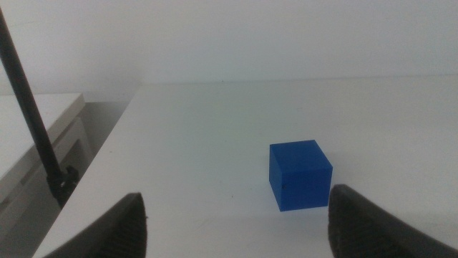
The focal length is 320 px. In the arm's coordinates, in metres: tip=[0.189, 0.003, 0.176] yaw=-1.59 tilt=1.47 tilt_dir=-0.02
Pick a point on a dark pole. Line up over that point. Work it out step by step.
Dark pole: pixel (32, 129)
Spot straight below the gripper: below the picture
Gap right in the picture ~ -0.274 m
Gap up in the picture ~ 0.304 m
Picture right, in the arm's axes = (cos(yaw), sin(yaw)) = (cos(-1.59), sin(-1.59)) = (-0.019, -1.000)
Picture up, in the arm's axes = (-sin(yaw), cos(yaw)) = (1.000, -0.019)
Move = gap right * picture right + gap up * picture up = -0.274 * (-0.019, -1.000) + 0.304 * (1.000, -0.019) = (0.309, 0.268) m
Goal = tip + move = (0.189, 0.003) + (0.309, 0.268) = (0.498, 0.271) m
Distance to move = sqrt(0.309**2 + 0.268**2) = 0.409 m
Lined up before moving (within 0.02 m)? 0.409 >= 0.02, so no
